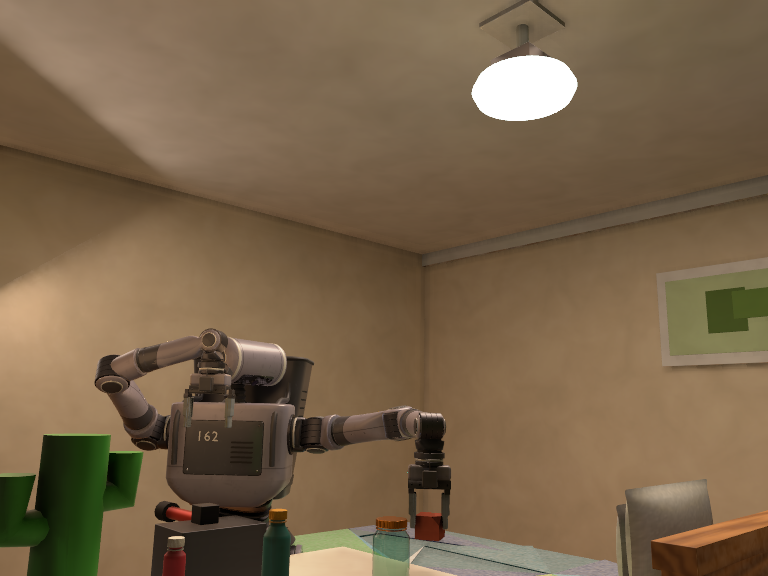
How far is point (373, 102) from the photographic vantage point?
321.3cm

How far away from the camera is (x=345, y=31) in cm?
261.9

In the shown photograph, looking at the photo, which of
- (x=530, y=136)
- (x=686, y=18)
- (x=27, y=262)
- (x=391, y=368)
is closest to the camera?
(x=686, y=18)

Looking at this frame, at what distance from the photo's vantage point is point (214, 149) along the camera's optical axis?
382.9cm

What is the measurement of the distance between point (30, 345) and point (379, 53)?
2679 mm

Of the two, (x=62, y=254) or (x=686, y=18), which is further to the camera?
(x=62, y=254)

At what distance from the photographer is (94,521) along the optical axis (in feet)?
3.35

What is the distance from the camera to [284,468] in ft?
5.98

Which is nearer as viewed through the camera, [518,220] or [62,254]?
[62,254]

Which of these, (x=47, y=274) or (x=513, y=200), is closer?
(x=47, y=274)

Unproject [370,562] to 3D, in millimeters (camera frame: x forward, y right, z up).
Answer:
(1505, -32, -645)

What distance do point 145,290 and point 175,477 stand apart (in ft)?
9.05

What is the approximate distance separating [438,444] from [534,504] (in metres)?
3.93

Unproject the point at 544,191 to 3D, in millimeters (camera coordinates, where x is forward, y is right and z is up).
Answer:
(4435, 1112, 668)

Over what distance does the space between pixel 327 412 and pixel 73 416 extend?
1.96 m

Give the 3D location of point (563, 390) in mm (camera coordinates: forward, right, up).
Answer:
(4943, 1386, -791)

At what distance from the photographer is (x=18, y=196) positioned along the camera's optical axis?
385.2 centimetres

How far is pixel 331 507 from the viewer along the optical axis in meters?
5.12

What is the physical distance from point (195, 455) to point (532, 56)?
176.4 cm

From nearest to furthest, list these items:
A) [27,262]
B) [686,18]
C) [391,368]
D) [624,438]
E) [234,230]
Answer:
[686,18] < [27,262] < [624,438] < [234,230] < [391,368]

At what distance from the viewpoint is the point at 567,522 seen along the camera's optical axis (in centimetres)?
476.0

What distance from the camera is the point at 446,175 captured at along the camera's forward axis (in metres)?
4.17

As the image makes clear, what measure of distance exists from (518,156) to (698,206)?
144.1cm
